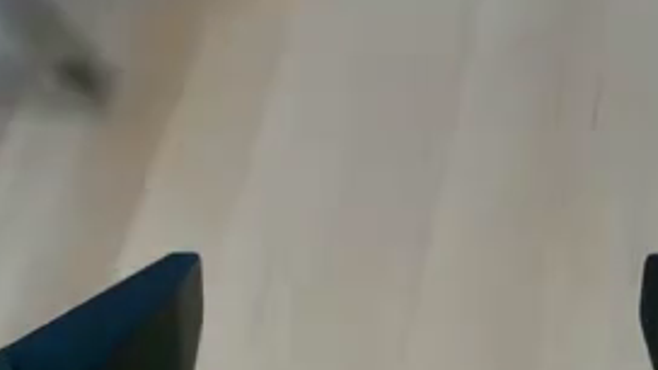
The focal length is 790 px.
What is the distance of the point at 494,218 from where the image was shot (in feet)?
1.05

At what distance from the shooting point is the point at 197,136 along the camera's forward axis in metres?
0.38

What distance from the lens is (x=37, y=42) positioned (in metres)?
0.44

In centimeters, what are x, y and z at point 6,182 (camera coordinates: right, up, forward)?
(-16.5, 0.2, 40.5)

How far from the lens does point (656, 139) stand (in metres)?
0.31

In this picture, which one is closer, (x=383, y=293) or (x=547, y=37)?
(x=383, y=293)

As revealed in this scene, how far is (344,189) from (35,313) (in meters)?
0.15

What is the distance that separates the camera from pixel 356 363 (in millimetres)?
311

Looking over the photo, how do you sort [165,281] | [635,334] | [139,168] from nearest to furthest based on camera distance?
1. [165,281]
2. [635,334]
3. [139,168]

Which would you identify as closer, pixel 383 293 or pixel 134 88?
pixel 383 293

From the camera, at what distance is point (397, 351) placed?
1.010ft

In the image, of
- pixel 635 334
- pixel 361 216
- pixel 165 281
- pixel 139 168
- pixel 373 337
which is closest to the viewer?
pixel 165 281

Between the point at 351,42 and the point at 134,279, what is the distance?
0.29m

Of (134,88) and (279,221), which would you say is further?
(134,88)

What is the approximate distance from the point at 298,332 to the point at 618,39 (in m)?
0.18

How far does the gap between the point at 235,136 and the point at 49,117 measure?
4.41 inches

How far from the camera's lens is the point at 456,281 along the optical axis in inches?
12.30

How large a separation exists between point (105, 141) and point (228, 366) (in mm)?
139

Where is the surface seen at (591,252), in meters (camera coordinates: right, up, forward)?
(0.101, -0.026, 0.301)

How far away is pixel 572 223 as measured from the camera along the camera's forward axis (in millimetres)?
308

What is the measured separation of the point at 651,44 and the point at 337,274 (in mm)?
166

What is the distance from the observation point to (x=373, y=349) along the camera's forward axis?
311 millimetres

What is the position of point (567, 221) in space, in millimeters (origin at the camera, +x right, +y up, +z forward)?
(95, -14, 309)
